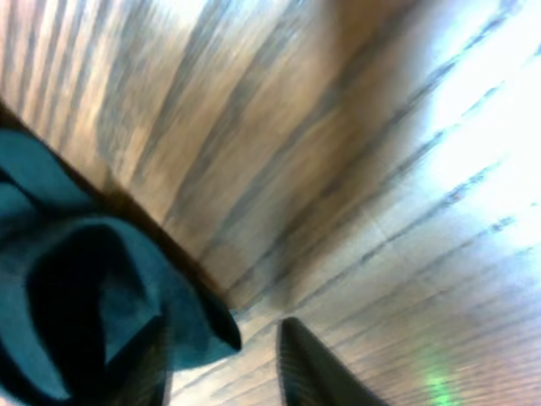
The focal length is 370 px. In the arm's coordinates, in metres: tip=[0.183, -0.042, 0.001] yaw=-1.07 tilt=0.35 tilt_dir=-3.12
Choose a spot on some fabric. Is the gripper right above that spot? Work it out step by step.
Fabric: pixel (7, 226)
Spot straight below the gripper: (228, 304)
Offset right in the image ≈ -0.058 m
Offset up in the image ≈ 0.021 m
Image right, in the arm's axes = (cos(yaw), sin(yaw)) = (cos(-1.07), sin(-1.07)) = (0.480, -0.877)
Image up, in the arm's axes = (-sin(yaw), cos(yaw)) = (0.877, 0.480)
Move = offset right × image right + offset up × image up = -0.058 × (0.480, -0.877) + 0.021 × (0.877, 0.480) = (-0.009, 0.061) m
Target = tip + move = (0.183, -0.042) + (-0.009, 0.061) = (0.174, 0.019) m
Length of the move = √((-0.009)² + 0.061²) = 0.062 m
Lined up (within 0.02 m)? 0.062 ≥ 0.02, so no
